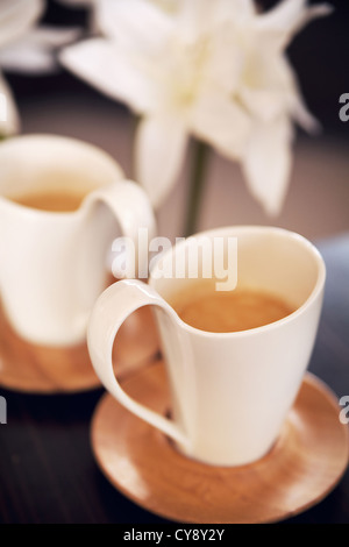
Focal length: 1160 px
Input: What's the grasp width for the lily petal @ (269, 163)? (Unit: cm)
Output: 2.8 cm
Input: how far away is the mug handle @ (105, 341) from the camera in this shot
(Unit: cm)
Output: 52.0 cm
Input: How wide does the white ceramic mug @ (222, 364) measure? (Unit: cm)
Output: 10.0 cm
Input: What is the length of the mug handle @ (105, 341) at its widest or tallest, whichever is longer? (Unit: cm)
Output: 8.0 cm
